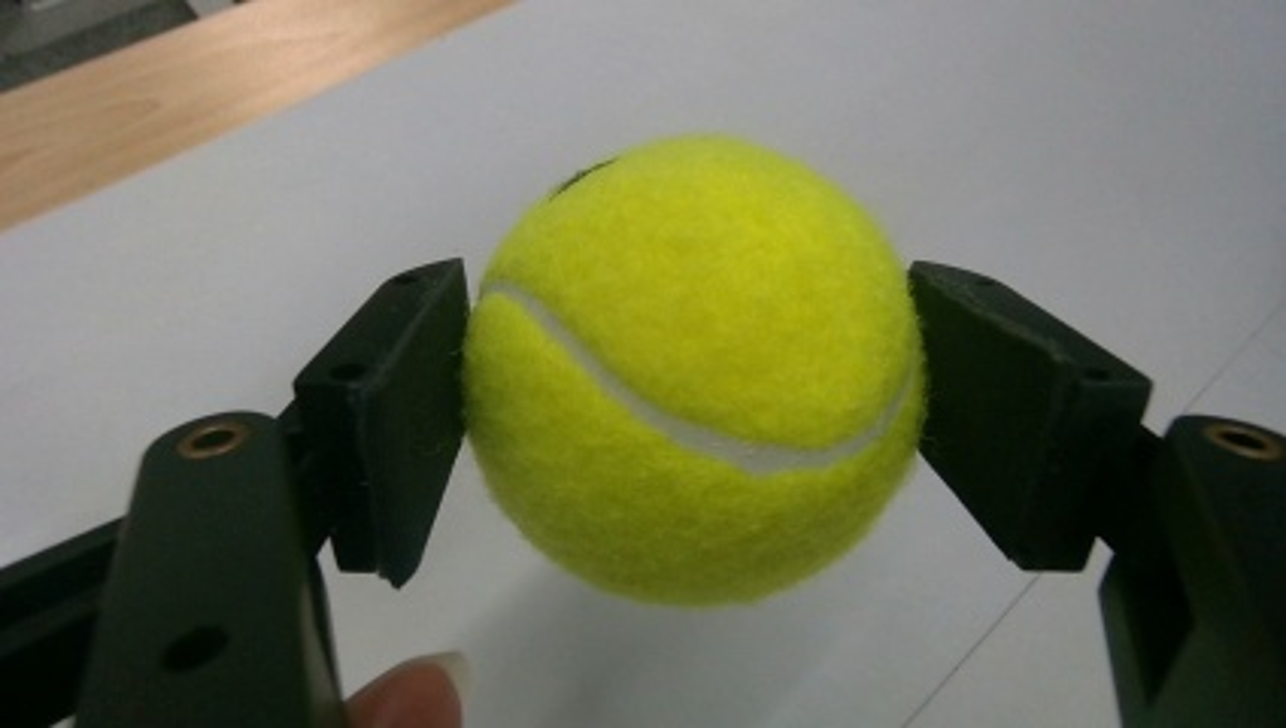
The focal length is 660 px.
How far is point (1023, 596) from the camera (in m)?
0.190
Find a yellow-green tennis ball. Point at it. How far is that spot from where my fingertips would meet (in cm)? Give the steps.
Where the fingertips would meet: pixel (672, 335), depth ≈ 10.8 cm
Yellow-green tennis ball: pixel (693, 368), depth ≈ 8.3 cm
Forward = object depth − fingertip depth = 8.3 − 10.8 = -2.5 cm
Right of the fingertips ≈ 0.2 cm
Down from the fingertips ≈ 0.5 cm
Straight-line distance = √(forward² + right² + down²) = √((-2.5)² + 0.2² + 0.5²) = 2.6 cm
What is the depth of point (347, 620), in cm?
17.6
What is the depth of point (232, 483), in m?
0.067
